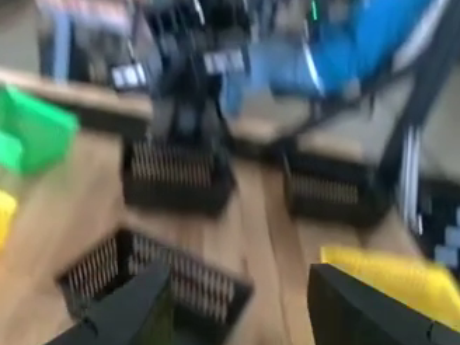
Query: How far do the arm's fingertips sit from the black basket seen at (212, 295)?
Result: around 36.1 cm
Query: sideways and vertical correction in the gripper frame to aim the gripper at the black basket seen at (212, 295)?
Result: left by 0.7 cm and down by 18.8 cm
